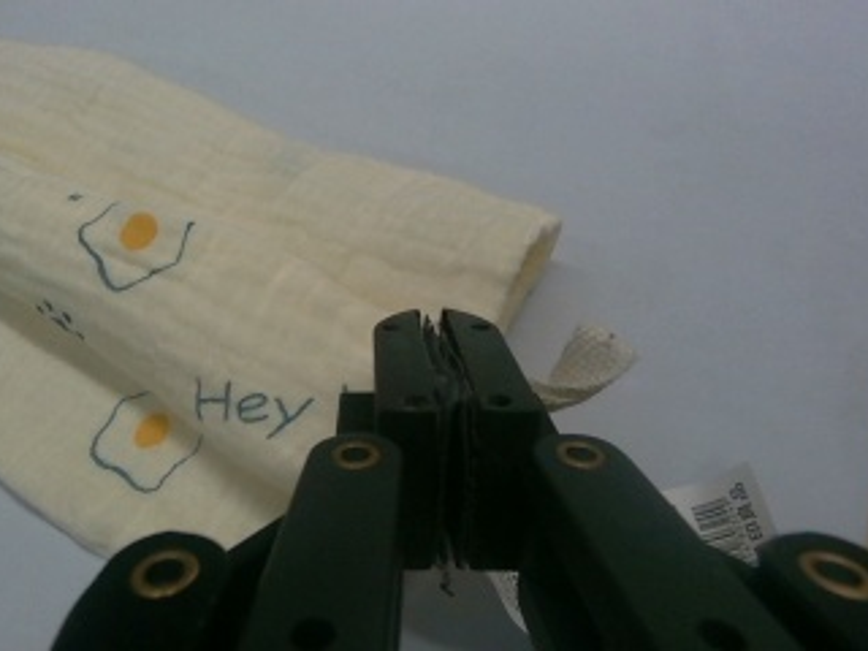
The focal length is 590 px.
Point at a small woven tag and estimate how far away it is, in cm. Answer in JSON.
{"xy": [589, 362], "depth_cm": 14.0}
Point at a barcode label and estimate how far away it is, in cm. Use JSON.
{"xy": [722, 511], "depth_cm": 12.5}
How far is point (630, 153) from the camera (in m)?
0.194
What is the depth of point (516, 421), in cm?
7.7
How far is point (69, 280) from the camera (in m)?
0.153
